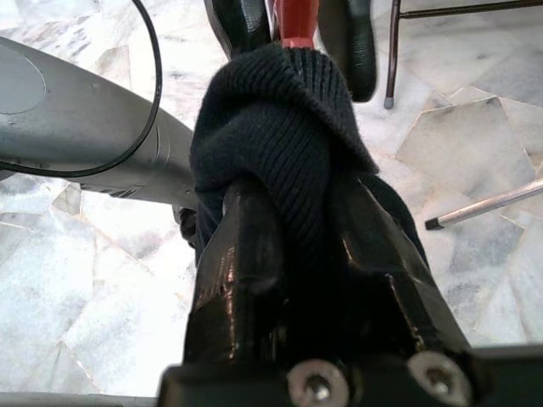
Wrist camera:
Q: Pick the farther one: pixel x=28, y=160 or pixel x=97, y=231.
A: Pixel x=97, y=231
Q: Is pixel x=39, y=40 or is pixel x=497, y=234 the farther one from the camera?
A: Pixel x=39, y=40
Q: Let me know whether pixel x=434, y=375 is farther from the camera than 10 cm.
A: No
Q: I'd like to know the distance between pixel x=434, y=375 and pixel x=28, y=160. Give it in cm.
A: 23.9 cm
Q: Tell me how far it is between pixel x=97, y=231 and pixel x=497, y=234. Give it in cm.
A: 103.1 cm
